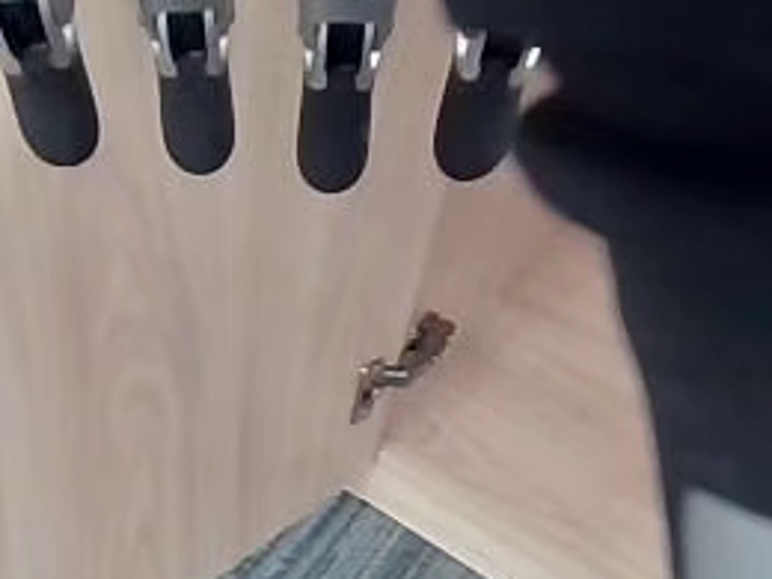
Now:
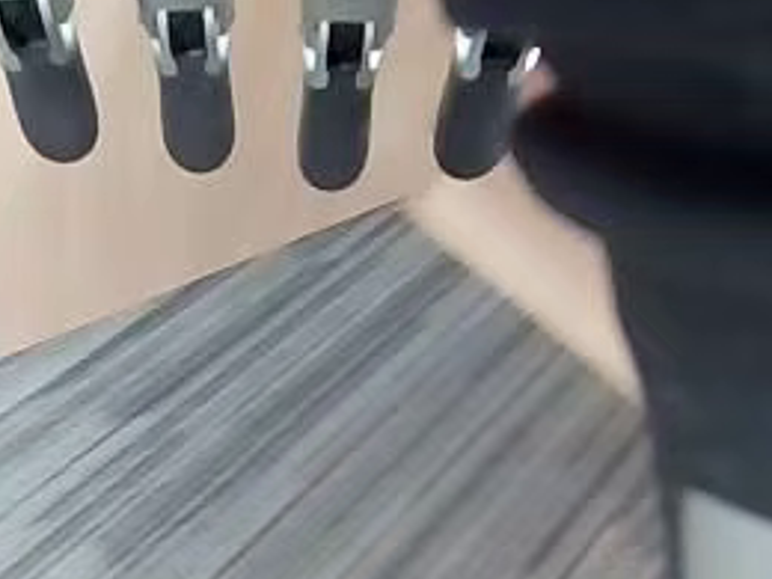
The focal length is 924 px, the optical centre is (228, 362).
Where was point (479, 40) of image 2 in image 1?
on the gripper
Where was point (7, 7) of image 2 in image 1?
on the gripper
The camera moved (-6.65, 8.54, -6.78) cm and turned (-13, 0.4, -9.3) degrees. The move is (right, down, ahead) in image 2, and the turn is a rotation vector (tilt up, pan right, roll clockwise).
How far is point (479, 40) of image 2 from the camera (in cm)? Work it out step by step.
Same point in image 1: it moves with the camera, so can't triangulate
Depth: about 14.9 cm
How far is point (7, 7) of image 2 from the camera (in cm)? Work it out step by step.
Same point in image 1: it moves with the camera, so can't triangulate
Depth: about 13.2 cm
